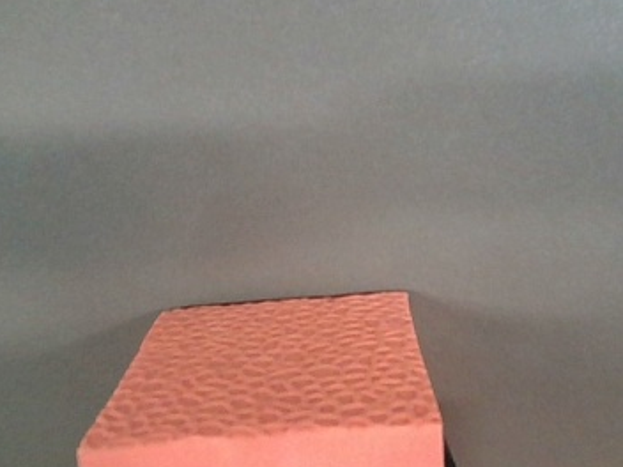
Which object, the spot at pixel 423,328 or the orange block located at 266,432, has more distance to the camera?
spot at pixel 423,328
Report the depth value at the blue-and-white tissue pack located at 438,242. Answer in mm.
No blue-and-white tissue pack in this image
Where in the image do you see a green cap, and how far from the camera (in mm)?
Not in frame
